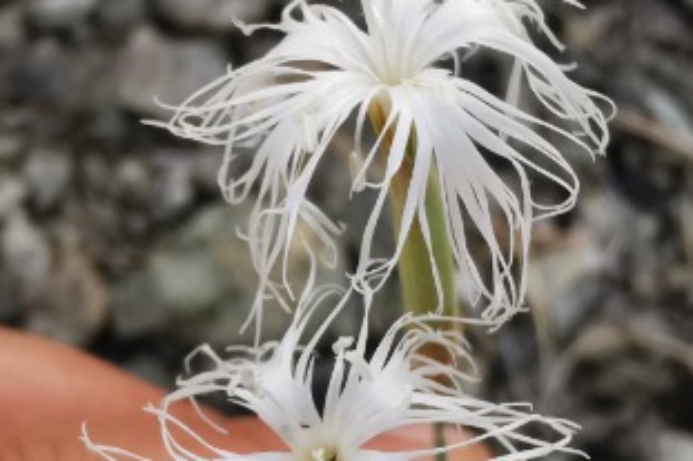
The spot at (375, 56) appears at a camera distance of 7.1 inches.
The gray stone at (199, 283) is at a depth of 11.0 inches.
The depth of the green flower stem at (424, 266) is 6.9 inches.
